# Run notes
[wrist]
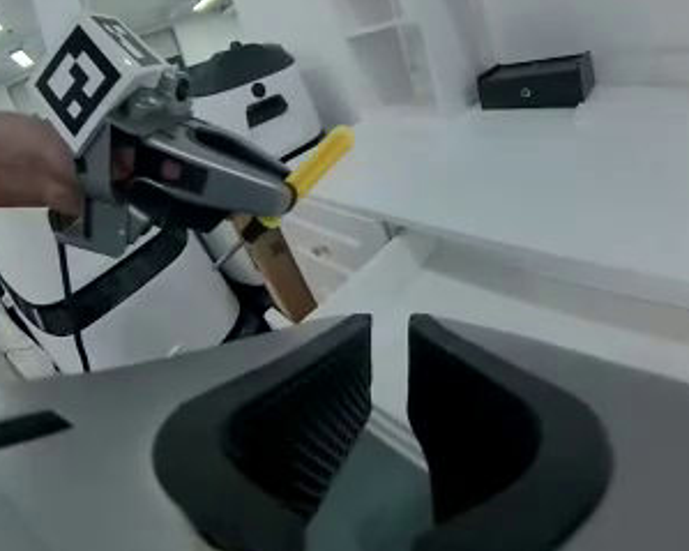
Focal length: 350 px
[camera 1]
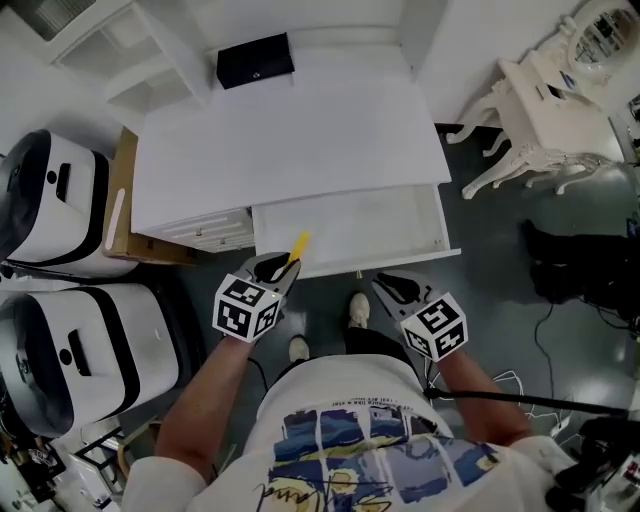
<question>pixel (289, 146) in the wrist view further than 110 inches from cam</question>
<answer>No.</answer>
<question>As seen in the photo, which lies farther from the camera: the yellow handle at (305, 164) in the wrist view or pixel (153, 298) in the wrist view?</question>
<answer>Pixel (153, 298) in the wrist view.</answer>
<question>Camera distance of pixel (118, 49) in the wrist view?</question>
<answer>6.7 inches.</answer>
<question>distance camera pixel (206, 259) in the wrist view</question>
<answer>46.2 inches.</answer>
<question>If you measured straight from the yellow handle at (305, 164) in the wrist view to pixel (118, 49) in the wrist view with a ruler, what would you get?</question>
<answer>5.7 inches.</answer>
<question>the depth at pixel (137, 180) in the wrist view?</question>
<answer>8.7 inches.</answer>
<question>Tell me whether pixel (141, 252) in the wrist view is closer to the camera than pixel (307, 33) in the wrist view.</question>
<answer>Yes.</answer>
